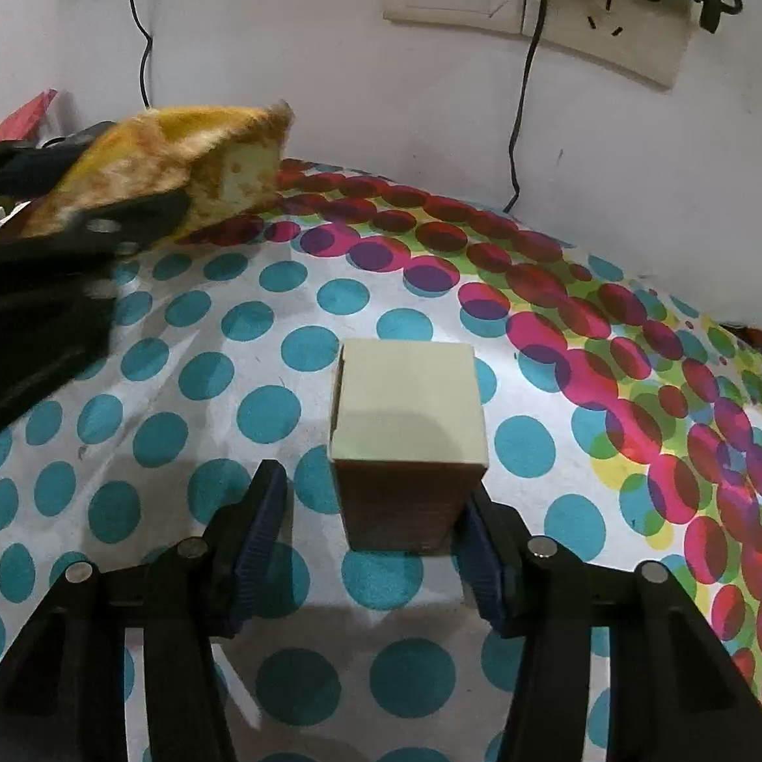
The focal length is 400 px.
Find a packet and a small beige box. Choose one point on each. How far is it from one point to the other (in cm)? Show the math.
Packet: at (210, 161), depth ≈ 11.9 cm
Small beige box: at (408, 421), depth ≈ 7.1 cm
Gap across the image ≈ 10.3 cm
Depth gap = 11.9 - 7.1 = 4.8 cm
Straight-line distance = sqrt(gap across the image^2 + depth gap^2) = sqrt(10.3^2 + 4.8^2) = 11.4 cm
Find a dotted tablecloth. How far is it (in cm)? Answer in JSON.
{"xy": [236, 350], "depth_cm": 16.4}
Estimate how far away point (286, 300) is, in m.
0.183
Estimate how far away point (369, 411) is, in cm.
7.2
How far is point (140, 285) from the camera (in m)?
0.194
